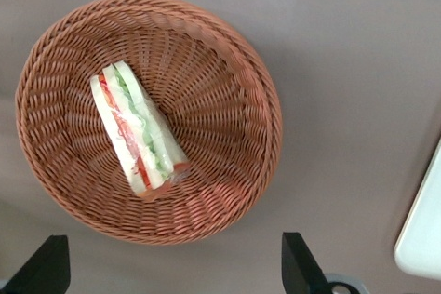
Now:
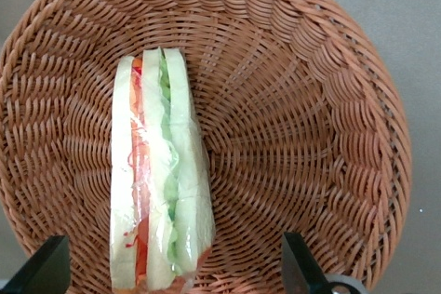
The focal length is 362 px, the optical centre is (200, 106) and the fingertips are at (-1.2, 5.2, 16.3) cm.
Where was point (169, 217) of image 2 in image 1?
[151, 151]
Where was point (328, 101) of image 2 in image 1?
[222, 58]
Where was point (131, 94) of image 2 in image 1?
[105, 97]
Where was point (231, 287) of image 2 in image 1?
[211, 190]
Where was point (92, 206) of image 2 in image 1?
[107, 177]
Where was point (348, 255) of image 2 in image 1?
[262, 140]
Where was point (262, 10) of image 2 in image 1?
[162, 21]
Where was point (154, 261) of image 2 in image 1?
[152, 175]
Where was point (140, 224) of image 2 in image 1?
[138, 160]
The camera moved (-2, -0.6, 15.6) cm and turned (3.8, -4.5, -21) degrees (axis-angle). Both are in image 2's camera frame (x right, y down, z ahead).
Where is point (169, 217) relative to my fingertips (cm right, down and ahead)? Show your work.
Match in image 1: (151, 151)
Lens distortion: small
With the camera's turn undone = (151, 151) rotated by (-3.8, 4.5, 21) degrees = (162, 159)
Shift in y = 159 − 217 = -58 px
Pixels from centre = 159 − 106 = 53 px
Depth = (focal length × move down − pixels from centre × move ahead) ÷ shift = (362 × (-0.6) − 53 × 15.6) ÷ (-58) = (-217.2 − 826.8) ÷ (-58) = -1044 ÷ (-58) = 18.0 cm
Right of the camera = (x − centre x) × depth ÷ focal length = (169 − 200) × 18.0 ÷ 362 = -1.5 cm
Down from the camera = (y − centre y) × depth ÷ focal length = (217 − 106) × 18.0 ÷ 362 = 5.5 cm
Offset = (right, down, depth) − fingertips = (-1.5, 5.5, 18.0) − (-1.2, 5.2, 16.3) = (-0.3, 0.3, 1.7) cm
Between the fingers? maybe
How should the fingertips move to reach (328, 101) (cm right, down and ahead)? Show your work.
Match in image 1: (222, 58)
Lens distortion: small
With the camera's turn undone = (222, 58) rotated by (-3.8, 4.5, 21) degrees = (261, 98)
Shift in x = 261 − 328 = -67 px
Pixels from centre = 261 − 200 = 61 px
Depth = (focal length × move right − pixels from centre × move ahead) ÷ shift = (362 × (-2) − 61 × 15.6) ÷ (-67) = (-724 − 951.6) ÷ (-67) = -1675.6 ÷ (-67) = 25.0 cm
Right of the camera = (x − centre x) × depth ÷ focal length = (328 − 200) × 25.0 ÷ 362 = 8.8 cm
Down from the camera = (y − centre y) × depth ÷ focal length = (101 − 106) × 25.0 ÷ 362 = -0.3 cm
Offset = (right, down, depth) − fingertips = (8.8, -0.3, 25.0) − (-1.2, 5.2, 16.3) = (10.0, -5.5, 8.7) cm
Between the fingers? no
